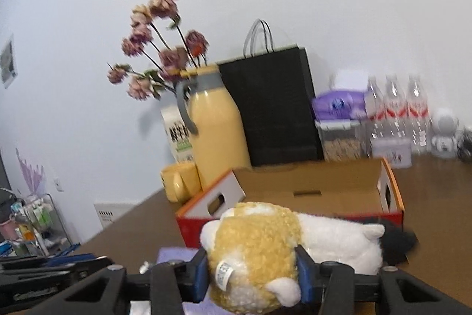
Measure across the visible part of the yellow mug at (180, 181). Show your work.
Physical size ≈ 9.3 cm
Edge pixels: (163, 186), (199, 177)
Size in the image = √((199 − 163)² + (186 − 177)²) = 37 px
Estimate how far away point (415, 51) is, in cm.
59.7
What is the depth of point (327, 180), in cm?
54.5
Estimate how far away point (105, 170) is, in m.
1.212
